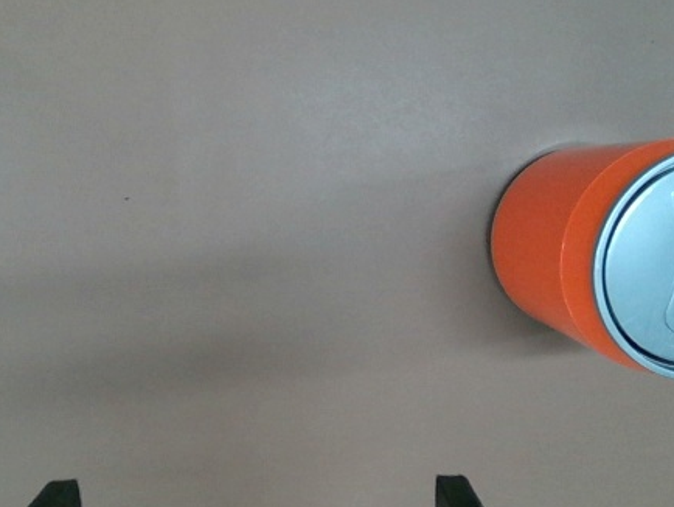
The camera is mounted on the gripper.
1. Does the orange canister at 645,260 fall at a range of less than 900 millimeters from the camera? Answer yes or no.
Yes
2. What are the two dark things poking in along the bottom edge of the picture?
The gripper's fingertips
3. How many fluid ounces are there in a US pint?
16 fluid ounces
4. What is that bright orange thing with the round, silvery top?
A canister with a lid
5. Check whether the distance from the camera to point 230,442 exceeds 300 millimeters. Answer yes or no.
Yes
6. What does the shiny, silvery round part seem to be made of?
It looks like metal, or plastic with a metallic finish.
